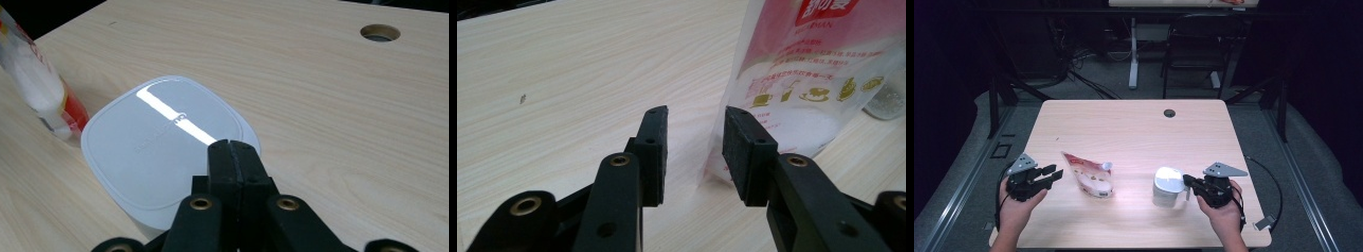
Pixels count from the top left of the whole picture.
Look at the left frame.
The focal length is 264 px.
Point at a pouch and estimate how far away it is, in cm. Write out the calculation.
Location: (28, 67)
Endpoints: (8, 73), (38, 50)
Size in pixels = √((38 − 8)² + (73 − 50)²) = 38 px
Physical size ≈ 3.2 cm
Distance = focal length × physical size / size in pixels = 264 × 3.2 / 38 = 22.2 cm
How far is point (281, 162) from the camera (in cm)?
25.2
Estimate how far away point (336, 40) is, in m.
0.37
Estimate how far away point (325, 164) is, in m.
0.24
